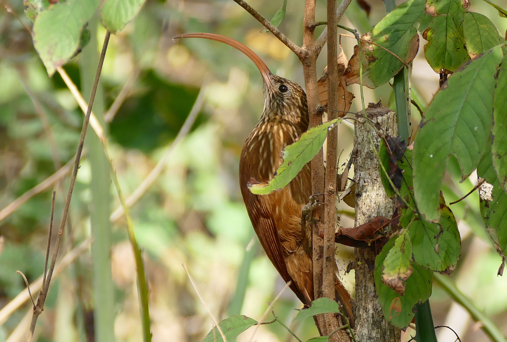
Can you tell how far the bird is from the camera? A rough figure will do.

Seen from the camera, the bird lies at a depth of 485mm.

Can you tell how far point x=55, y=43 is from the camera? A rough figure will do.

Seen from the camera, point x=55, y=43 lies at a depth of 268mm.

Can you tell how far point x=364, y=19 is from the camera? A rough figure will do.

Seen from the camera, point x=364, y=19 lies at a depth of 430mm.

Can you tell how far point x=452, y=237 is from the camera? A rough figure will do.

Seen from the camera, point x=452, y=237 lies at a depth of 324mm.

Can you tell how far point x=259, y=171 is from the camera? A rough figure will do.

Seen from the camera, point x=259, y=171 lies at a depth of 484mm.

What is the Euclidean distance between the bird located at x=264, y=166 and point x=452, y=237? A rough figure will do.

The straight-line distance between the bird located at x=264, y=166 and point x=452, y=237 is 184mm.

